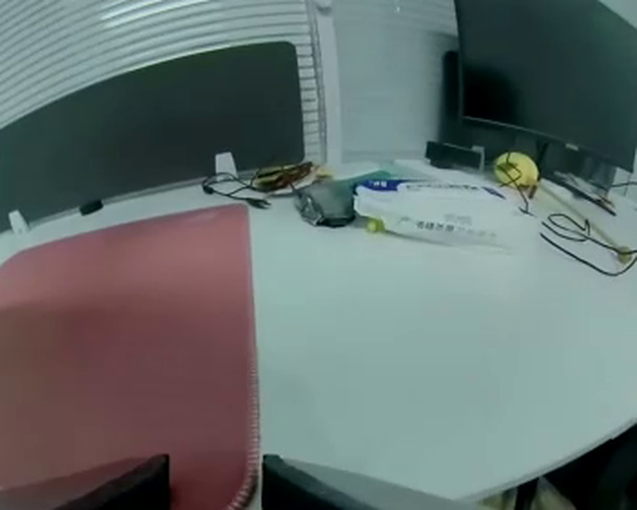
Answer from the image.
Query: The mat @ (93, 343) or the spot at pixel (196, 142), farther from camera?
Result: The spot at pixel (196, 142).
